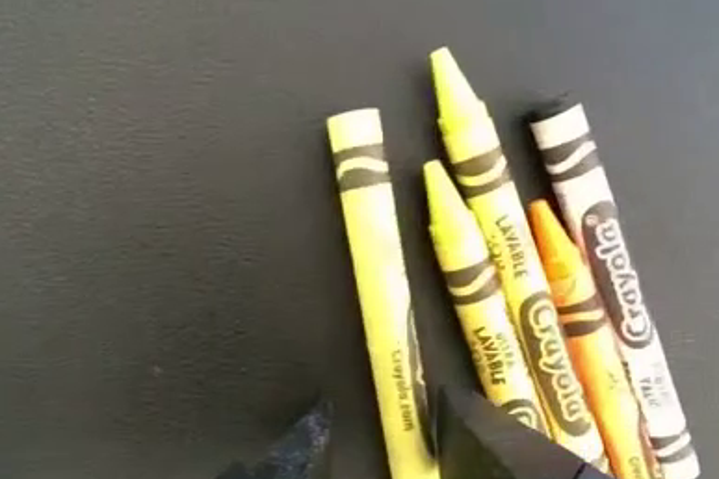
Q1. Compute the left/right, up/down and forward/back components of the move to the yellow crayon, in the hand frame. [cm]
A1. 0.2 right / 1.6 up / 0.3 back

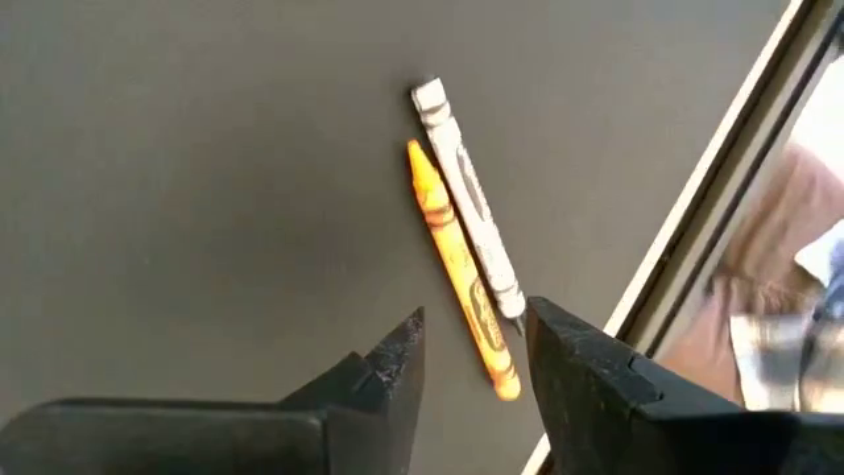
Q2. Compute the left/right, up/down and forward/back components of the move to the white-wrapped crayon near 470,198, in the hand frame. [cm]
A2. 0.3 right / 2.4 up / 2.9 forward

